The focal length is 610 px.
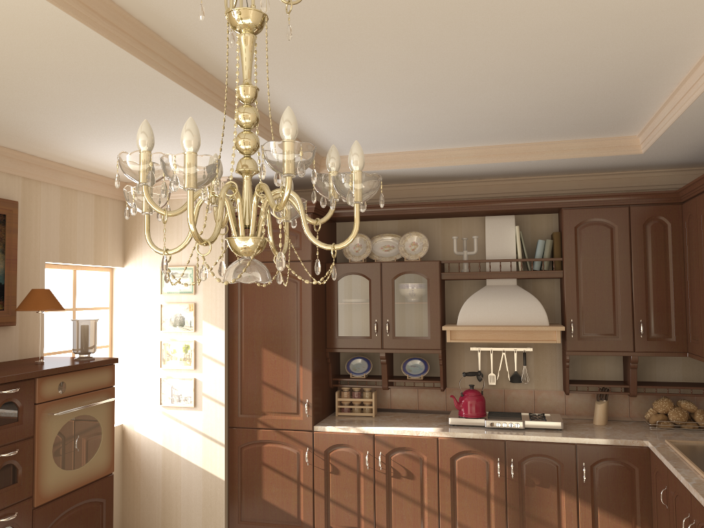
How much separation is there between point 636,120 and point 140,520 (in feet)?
13.2

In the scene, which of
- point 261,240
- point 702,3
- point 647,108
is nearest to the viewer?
point 261,240

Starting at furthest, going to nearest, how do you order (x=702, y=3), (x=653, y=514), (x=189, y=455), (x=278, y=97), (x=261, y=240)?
(x=189, y=455), (x=653, y=514), (x=278, y=97), (x=702, y=3), (x=261, y=240)

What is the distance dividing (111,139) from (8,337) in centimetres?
124

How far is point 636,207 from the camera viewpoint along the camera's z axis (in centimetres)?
383

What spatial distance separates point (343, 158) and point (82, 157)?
1.58 meters

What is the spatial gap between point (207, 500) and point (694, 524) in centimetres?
289

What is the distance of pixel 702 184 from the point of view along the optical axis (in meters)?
3.33

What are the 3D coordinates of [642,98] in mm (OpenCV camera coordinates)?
(1375, -783, 2886)

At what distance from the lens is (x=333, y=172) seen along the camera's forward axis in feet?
4.32

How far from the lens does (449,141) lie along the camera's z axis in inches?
144

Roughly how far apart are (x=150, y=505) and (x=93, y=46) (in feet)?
10.8

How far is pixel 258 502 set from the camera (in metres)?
4.05

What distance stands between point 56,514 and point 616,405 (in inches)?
134

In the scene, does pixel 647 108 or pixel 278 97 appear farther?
pixel 647 108

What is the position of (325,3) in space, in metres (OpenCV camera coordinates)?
(-0.08, -0.82, 1.92)

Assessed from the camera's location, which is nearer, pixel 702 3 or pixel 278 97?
pixel 702 3

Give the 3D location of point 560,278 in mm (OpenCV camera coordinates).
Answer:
(1392, 94, 4068)

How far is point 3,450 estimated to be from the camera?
2676 mm

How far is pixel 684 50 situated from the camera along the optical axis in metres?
2.32

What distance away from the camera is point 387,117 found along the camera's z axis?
10.4 ft

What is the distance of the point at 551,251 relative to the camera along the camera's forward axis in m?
4.02
